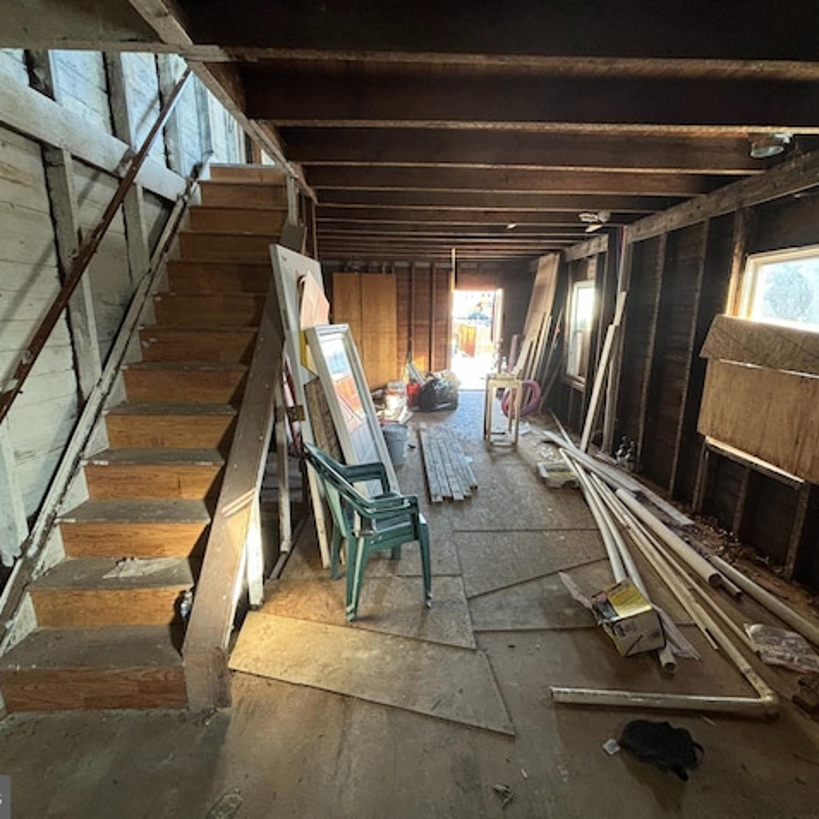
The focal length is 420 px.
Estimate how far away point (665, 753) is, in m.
1.513
